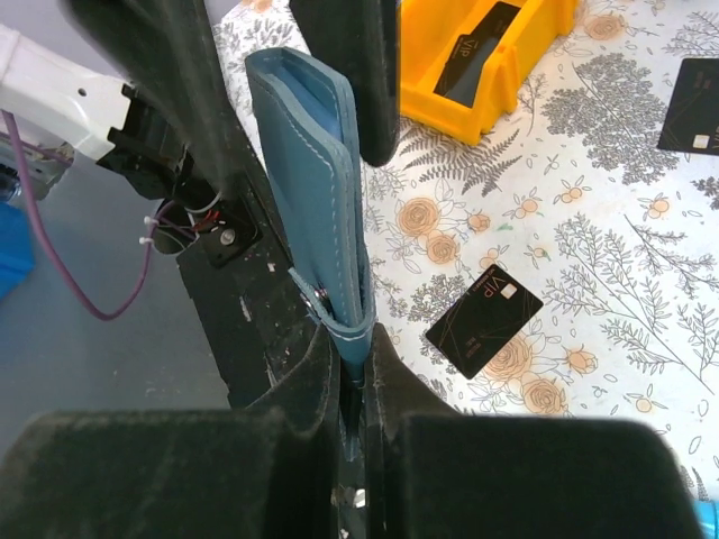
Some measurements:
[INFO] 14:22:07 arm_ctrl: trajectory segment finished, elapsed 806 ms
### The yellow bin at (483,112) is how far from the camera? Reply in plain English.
The yellow bin at (483,112) has a depth from the camera of 36.3 centimeters.

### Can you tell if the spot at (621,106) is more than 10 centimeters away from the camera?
yes

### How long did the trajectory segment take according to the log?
806 ms

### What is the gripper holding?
A blue wallet-like item

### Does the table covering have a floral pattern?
Yes

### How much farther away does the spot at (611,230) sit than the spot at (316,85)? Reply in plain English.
Depth-wise, the spot at (611,230) exceeds the spot at (316,85) by 24.7 centimeters.

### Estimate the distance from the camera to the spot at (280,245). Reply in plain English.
From the lens, the spot at (280,245) is about 47.6 centimeters away.

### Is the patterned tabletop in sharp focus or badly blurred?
Fairly sharp focus

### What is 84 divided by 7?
12

